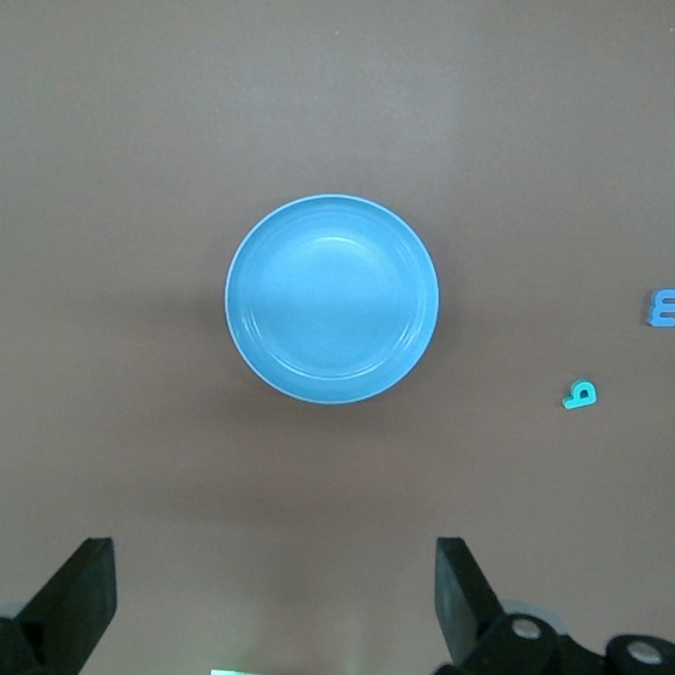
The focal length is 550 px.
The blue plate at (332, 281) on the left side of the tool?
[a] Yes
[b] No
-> [b] No
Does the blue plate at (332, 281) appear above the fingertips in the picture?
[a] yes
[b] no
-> [a] yes
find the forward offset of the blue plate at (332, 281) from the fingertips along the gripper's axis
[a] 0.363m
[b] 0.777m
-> [a] 0.363m
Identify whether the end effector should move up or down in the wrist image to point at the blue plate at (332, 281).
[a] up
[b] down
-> [a] up
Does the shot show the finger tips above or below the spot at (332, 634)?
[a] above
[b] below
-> [a] above
